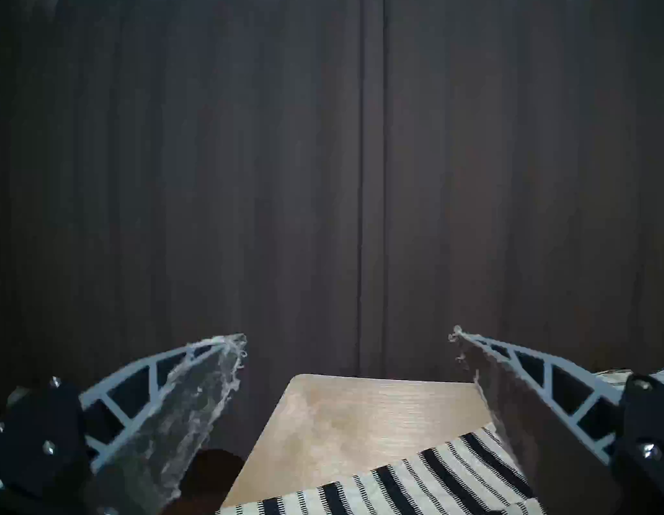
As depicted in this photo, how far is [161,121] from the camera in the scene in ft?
3.457

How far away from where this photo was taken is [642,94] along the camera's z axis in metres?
0.755

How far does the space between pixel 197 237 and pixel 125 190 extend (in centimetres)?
34.7

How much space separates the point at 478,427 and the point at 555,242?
32.56 inches

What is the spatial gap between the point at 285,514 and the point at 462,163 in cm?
95.9

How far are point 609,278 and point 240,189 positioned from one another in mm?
1275

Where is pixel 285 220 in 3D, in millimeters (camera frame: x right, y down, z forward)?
(-154, -122, 1032)

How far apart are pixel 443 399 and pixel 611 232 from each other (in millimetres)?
928

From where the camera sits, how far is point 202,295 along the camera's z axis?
1124 millimetres

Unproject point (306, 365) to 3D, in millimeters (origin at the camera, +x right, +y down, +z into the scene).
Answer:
(-93, 381, 1106)

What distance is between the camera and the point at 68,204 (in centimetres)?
116.5

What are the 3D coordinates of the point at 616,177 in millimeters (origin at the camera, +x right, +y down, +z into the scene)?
(908, -256, 831)

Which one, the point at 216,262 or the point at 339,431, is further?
the point at 216,262

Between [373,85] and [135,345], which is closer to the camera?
[373,85]

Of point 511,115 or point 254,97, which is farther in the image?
point 254,97

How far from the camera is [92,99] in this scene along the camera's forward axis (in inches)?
42.85

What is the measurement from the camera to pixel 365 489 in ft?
0.885

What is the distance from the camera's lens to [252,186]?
40.61 inches

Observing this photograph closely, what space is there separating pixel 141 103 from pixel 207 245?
1.876 ft

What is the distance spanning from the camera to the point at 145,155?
1.082 m

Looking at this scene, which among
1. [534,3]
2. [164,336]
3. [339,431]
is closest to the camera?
[339,431]

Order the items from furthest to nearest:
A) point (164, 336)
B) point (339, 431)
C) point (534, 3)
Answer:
point (164, 336), point (534, 3), point (339, 431)

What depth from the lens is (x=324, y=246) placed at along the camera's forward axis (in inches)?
40.29
